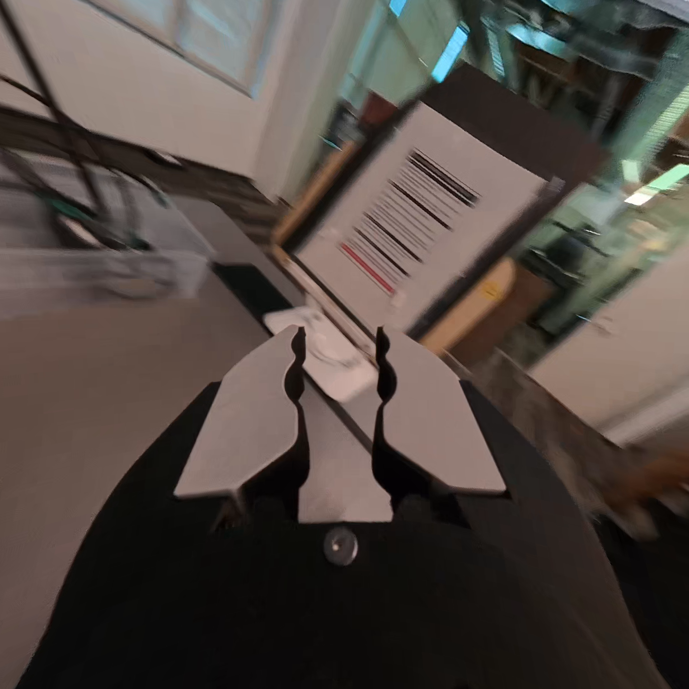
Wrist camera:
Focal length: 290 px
- What depth does the camera see point (18, 226) at?
Options: 0.4 meters | 1.4 meters | 0.8 meters
- 0.4 meters
- Depth to point (613, 400), please.
Options: 0.9 meters | 3.2 meters | 1.7 meters
- 3.2 meters
- Can you tell me which is farther away, point (652, 104) or point (636, 532)?
Options: point (636, 532) | point (652, 104)
- point (652, 104)
- Where along the depth axis is point (607, 40), counting from the camera?
Options: 1.8 meters | 2.8 meters | 1.2 meters
- 2.8 meters
- Work out how far point (487, 376) is from the camera's viewpoint.
Options: 2.9 meters | 1.6 meters
- 2.9 meters
- please estimate depth for point (628, 293)
Options: 2.9 meters | 5.6 meters
- 2.9 meters
- I'd like to know the distance between point (652, 104) and point (607, 40).
Options: 0.9 meters | 1.8 meters | 0.5 meters | 3.4 meters
- 0.9 meters
